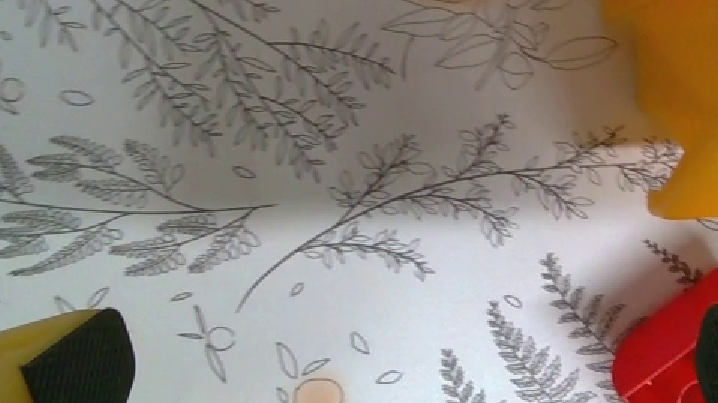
Query: Distance from the end of the fingers to the red lego, please. Use centimetres. Don't use digits.
Result: eight centimetres
